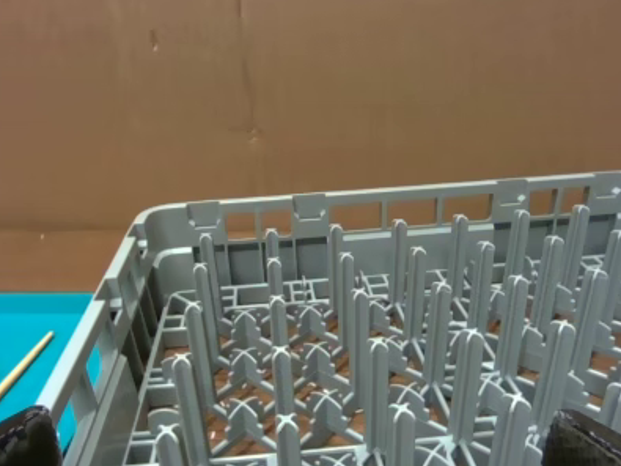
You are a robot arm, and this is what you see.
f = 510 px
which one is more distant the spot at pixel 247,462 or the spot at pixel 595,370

spot at pixel 595,370

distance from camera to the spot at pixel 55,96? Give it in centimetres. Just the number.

61.0

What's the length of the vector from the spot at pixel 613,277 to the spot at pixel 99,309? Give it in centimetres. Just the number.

38.7

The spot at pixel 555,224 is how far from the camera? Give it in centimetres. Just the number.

47.5

